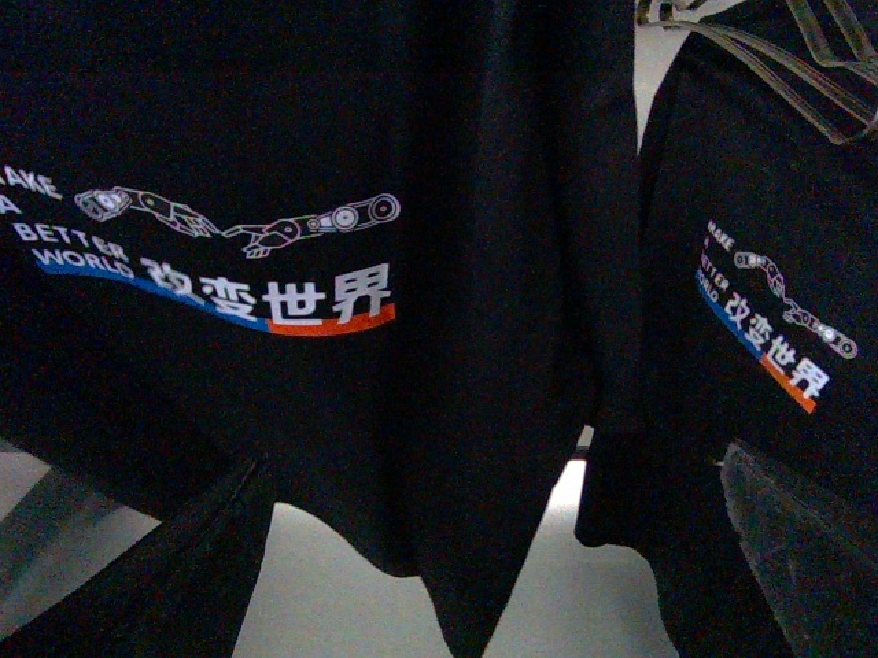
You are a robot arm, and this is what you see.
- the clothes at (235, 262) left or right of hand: left
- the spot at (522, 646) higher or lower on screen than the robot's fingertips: lower
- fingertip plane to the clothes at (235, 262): 0.198 m
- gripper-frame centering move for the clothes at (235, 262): 0.119 m to the left, 0.043 m down
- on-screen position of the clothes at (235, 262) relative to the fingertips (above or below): above
